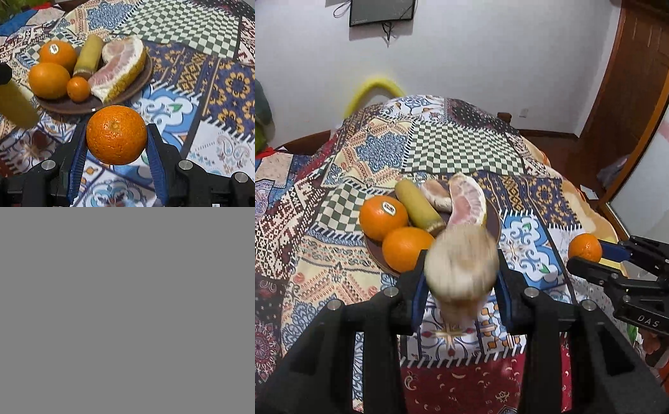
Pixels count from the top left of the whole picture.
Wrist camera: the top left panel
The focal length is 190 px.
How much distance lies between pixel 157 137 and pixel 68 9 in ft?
3.356

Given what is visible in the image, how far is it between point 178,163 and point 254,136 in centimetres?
18.2

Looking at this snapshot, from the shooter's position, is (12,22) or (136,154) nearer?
(136,154)

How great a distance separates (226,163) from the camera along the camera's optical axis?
0.600ft

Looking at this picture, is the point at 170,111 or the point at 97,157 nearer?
the point at 97,157

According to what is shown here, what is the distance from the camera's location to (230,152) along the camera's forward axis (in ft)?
0.624

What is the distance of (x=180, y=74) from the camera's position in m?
0.268

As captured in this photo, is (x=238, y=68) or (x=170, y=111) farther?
(x=238, y=68)

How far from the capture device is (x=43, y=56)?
28.0 centimetres

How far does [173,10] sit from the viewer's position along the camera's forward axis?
41.6 centimetres

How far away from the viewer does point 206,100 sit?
234 mm

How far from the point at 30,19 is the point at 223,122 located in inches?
42.63

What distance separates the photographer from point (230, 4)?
416 mm

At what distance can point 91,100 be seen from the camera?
0.257 metres

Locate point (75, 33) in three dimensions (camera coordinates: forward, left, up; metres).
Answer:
(0.405, 0.119, 0.161)

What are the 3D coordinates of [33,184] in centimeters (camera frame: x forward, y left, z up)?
(6.3, 3.6, -3.3)

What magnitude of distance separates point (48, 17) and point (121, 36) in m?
0.735
